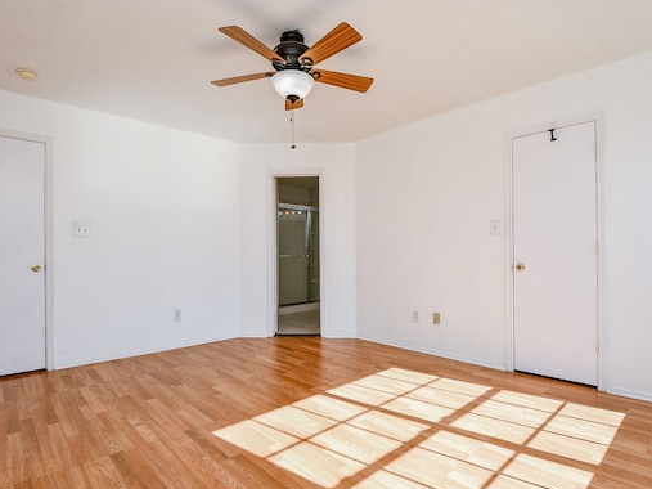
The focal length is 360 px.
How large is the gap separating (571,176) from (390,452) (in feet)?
8.41

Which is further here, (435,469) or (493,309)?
(493,309)

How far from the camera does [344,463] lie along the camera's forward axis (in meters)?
1.85

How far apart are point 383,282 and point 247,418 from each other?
2437 mm

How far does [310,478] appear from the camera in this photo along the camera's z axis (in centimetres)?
173

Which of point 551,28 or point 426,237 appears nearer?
point 551,28

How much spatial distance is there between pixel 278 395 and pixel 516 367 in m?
2.13

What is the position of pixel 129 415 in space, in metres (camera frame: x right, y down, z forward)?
(-1.32, 1.14, 2.41)

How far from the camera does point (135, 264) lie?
389 cm

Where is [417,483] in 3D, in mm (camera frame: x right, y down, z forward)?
(428, 1118, 1683)

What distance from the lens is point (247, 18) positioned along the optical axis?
7.14 feet

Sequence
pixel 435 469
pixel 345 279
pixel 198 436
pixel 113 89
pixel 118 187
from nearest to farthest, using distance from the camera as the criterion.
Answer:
pixel 435 469 < pixel 198 436 < pixel 113 89 < pixel 118 187 < pixel 345 279

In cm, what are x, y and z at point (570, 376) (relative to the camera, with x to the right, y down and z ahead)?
(199, 108, 295)

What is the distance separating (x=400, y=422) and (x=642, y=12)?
9.37 feet

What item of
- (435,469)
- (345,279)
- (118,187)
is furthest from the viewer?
(345,279)

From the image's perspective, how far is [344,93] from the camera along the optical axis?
10.5 feet

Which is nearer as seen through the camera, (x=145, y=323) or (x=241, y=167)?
(x=145, y=323)

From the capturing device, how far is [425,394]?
9.03 feet

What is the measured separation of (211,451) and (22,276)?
102 inches

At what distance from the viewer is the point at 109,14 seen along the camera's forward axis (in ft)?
7.06

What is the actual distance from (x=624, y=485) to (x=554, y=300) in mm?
1624

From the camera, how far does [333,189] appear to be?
468 centimetres

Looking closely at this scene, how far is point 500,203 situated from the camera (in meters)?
3.39
